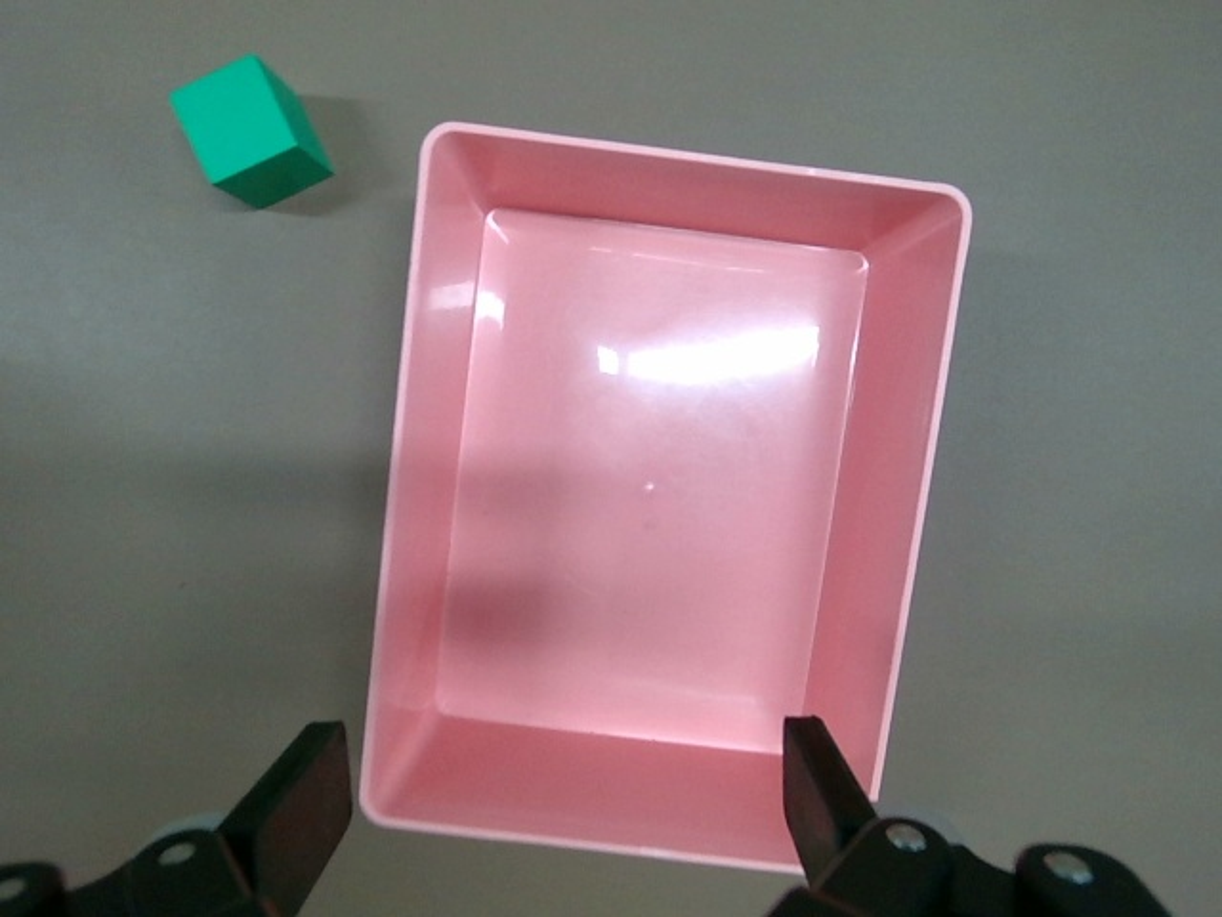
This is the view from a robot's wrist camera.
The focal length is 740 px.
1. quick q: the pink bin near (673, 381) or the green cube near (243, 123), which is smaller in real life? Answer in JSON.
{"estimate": "green cube"}
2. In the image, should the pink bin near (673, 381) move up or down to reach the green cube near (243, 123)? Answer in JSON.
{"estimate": "up"}
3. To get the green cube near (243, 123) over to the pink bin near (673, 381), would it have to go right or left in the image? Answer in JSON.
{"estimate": "right"}
